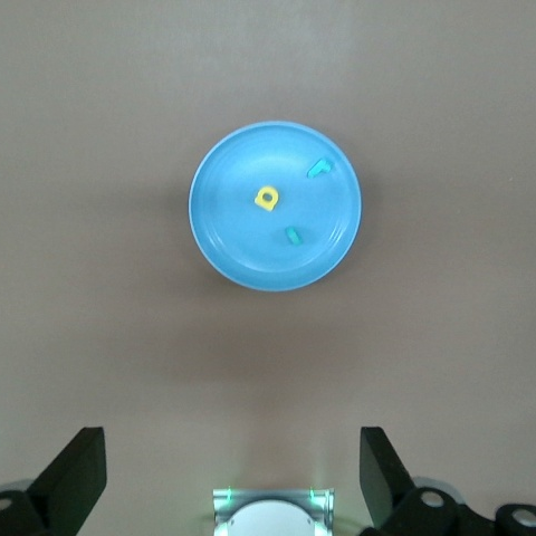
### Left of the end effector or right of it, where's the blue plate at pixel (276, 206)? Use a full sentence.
Horizontally, the blue plate is offset from the gripper to the right.

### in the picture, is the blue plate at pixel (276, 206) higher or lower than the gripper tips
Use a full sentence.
In the picture, the blue plate at pixel (276, 206) appears higher than the gripper tips.

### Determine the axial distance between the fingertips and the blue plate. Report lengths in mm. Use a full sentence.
Moving straight along its axis, the tool tip reaches the level of the blue plate after 360 mm.

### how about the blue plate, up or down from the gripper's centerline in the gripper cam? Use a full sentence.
To be aimed dead at the blue plate, I should move in my camera view up.

